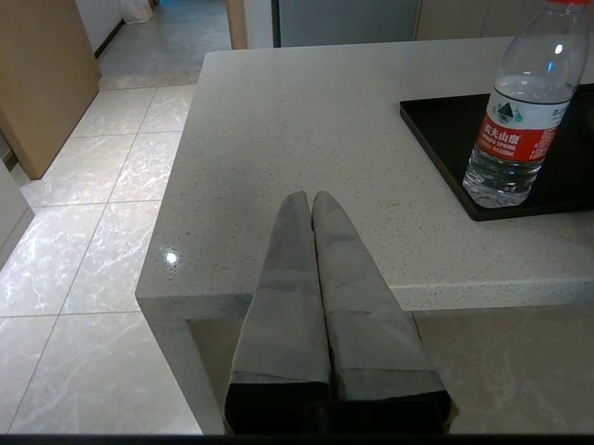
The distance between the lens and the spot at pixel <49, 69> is 2133 mm.
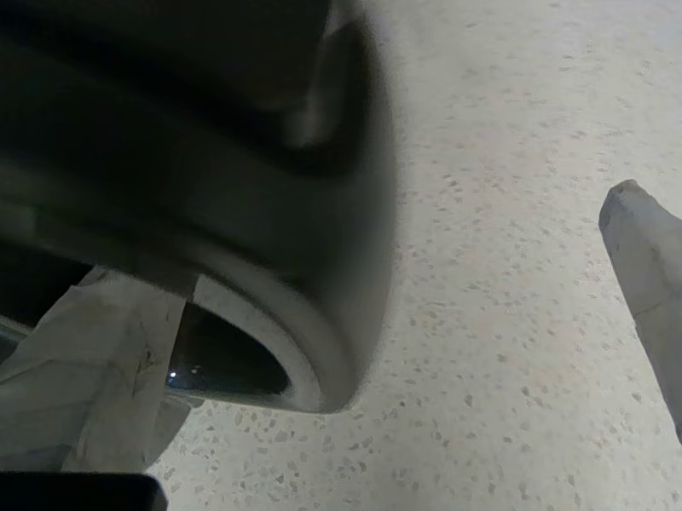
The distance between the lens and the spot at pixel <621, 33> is 304 mm.
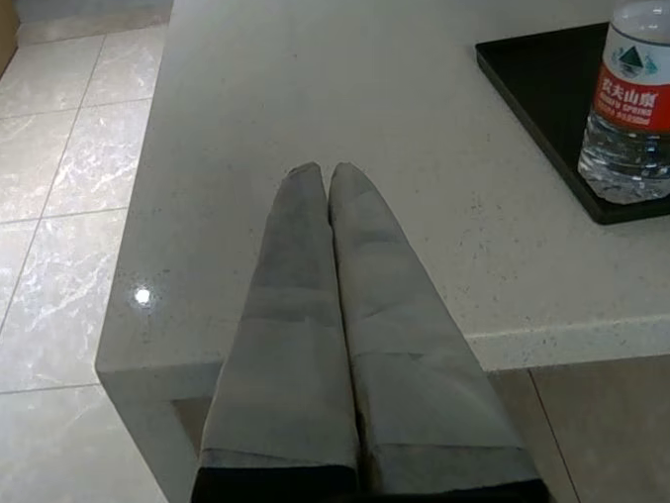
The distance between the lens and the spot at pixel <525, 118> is 547 mm.
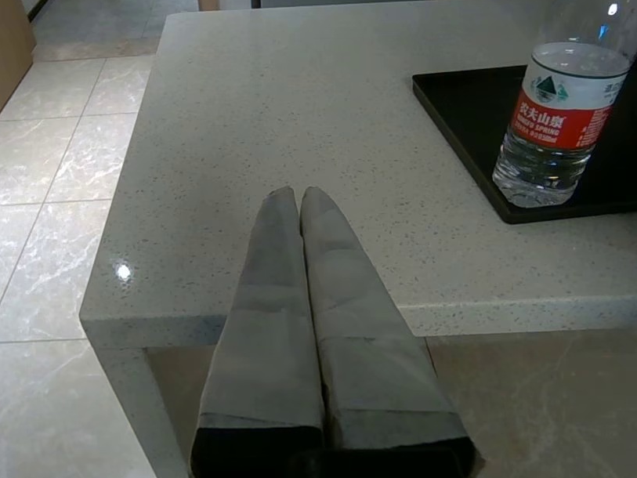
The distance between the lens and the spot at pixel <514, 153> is 457 mm.
